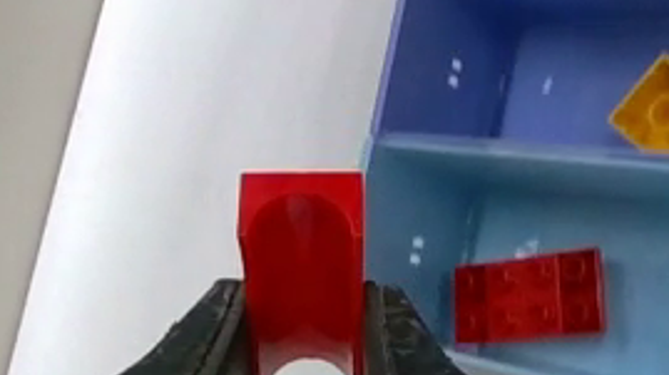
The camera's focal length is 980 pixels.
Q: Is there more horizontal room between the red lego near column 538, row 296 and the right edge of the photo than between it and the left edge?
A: No
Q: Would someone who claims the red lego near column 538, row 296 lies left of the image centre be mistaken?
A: Yes
